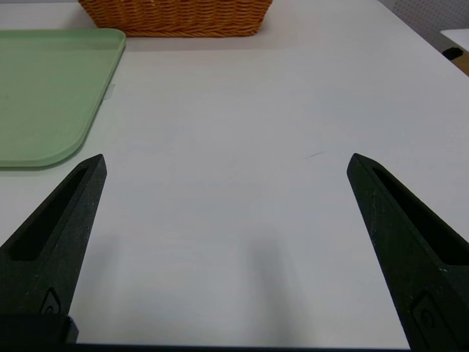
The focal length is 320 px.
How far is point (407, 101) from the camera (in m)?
0.323
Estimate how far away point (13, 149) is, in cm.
27.6
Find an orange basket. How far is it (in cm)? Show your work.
Pixel: (142, 17)
Edge pixels: (92, 18), (263, 18)
Span in the image = 263 - 92 = 171 px
True span ≈ 22.7 cm
Depth = focal length * true span / span in the image = 320 * 22.7 / 171 = 42.5 cm
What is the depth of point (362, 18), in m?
0.483
